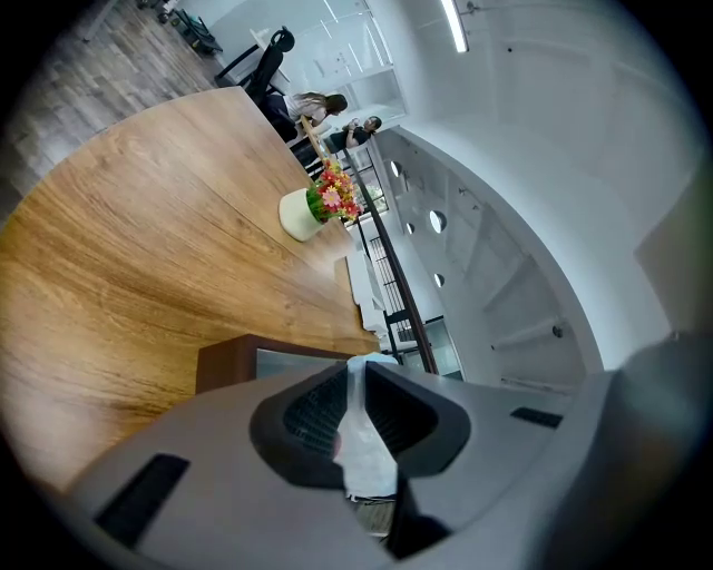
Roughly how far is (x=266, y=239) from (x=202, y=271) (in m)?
0.153

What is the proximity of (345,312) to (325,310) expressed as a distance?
5.29 inches

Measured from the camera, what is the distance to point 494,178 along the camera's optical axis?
1259 mm

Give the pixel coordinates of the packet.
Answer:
(362, 445)

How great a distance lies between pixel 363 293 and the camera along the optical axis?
2.173 ft

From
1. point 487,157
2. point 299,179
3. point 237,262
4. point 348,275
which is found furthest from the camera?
point 487,157

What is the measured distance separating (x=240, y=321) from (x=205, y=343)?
0.056 metres

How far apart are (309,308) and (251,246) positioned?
0.173m

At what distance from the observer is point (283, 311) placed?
0.278 metres

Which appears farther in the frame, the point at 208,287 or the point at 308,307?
the point at 308,307

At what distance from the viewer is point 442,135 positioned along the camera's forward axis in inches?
73.46

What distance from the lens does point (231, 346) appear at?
0.361ft

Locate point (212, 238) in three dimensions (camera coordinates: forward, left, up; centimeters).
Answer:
(18.4, 19.8, 6.0)

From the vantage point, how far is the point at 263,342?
119mm

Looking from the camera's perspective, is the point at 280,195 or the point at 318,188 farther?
the point at 280,195

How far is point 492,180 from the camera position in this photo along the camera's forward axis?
125.1 cm

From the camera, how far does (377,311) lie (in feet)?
2.396

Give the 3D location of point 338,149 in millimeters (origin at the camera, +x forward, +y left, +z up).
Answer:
(1899, 254, 1780)
